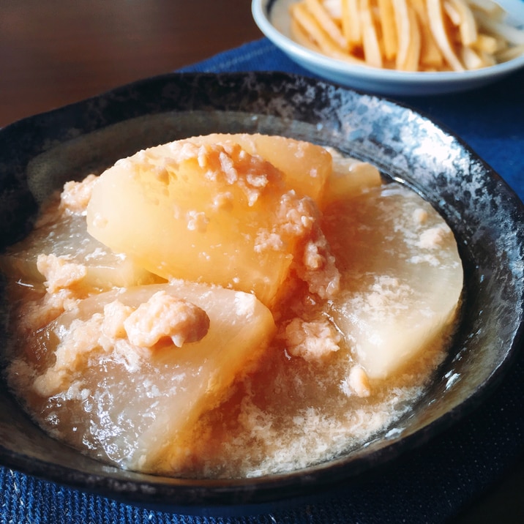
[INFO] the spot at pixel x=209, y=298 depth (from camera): 21 cm
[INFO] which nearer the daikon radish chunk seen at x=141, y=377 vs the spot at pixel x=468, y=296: the daikon radish chunk seen at x=141, y=377
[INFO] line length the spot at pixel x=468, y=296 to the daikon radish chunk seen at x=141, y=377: 10 cm
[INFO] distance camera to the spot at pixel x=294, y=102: 28 cm
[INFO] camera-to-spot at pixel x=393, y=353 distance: 21 cm
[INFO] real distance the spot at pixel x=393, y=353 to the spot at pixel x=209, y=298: 5 cm
